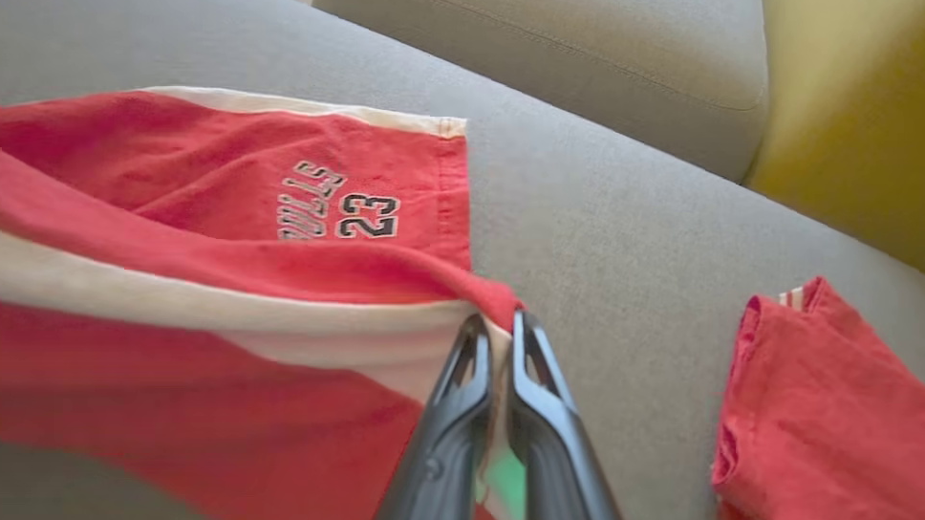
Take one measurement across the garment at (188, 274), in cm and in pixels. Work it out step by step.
Actual size ~ 20.2 cm
Opposite edges: (162, 488), (212, 90)
Size in pixels = sqrt((212 - 162)**2 + (488 - 90)**2) = 401 px
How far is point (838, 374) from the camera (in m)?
0.266
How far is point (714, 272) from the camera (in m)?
0.318
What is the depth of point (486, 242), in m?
0.288
